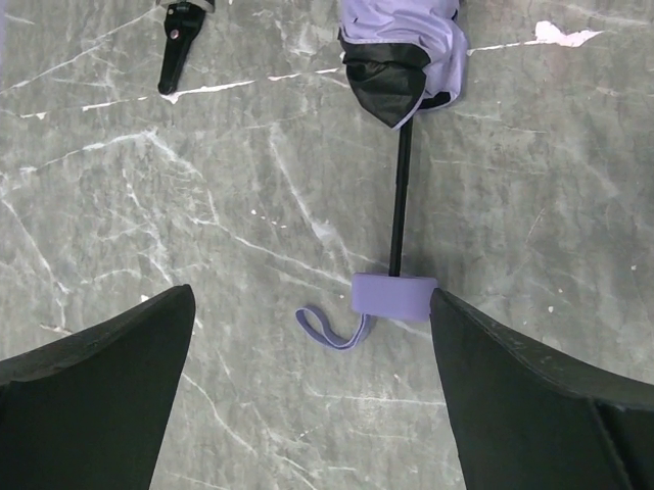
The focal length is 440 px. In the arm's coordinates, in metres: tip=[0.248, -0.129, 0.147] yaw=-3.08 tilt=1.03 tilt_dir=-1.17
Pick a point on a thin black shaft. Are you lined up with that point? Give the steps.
Thin black shaft: at (399, 194)
Going straight down, the gripper lands at: (413, 290)
Gap right in the picture ~ -0.014 m
Gap up in the picture ~ 0.058 m
Picture right, in the arm's axes = (cos(yaw), sin(yaw)) = (cos(-3.08), sin(-3.08)) = (-0.998, -0.062)
Picture up, in the arm's axes = (-sin(yaw), cos(yaw)) = (0.062, -0.998)
Move = gap right * picture right + gap up * picture up = -0.014 * (-0.998, -0.062) + 0.058 * (0.062, -0.998) = (0.018, -0.057) m
Goal = tip + move = (0.248, -0.129) + (0.018, -0.057) = (0.266, -0.186) m
Distance to move = sqrt(0.018**2 + (-0.057)**2) = 0.060 m
Lined up (within 0.02 m)? 0.060 >= 0.02, so no
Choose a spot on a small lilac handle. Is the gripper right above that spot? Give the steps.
Small lilac handle: at (394, 296)
Going straight down, the gripper lands at: (413, 290)
Gap right in the picture ~ -0.011 m
Gap up in the picture ~ -0.003 m
Picture right, in the arm's axes = (cos(yaw), sin(yaw)) = (cos(-3.08), sin(-3.08)) = (-0.998, -0.062)
Picture up, in the arm's axes = (-sin(yaw), cos(yaw)) = (0.062, -0.998)
Move = gap right * picture right + gap up * picture up = -0.011 * (-0.998, -0.062) + (-0.003) * (0.062, -0.998) = (0.011, 0.004) m
Goal = tip + move = (0.248, -0.129) + (0.011, 0.004) = (0.259, -0.125) m
Distance to move = sqrt(0.011**2 + 0.004**2) = 0.012 m
Lined up (within 0.02 m)? 0.012 < 0.02, so yes
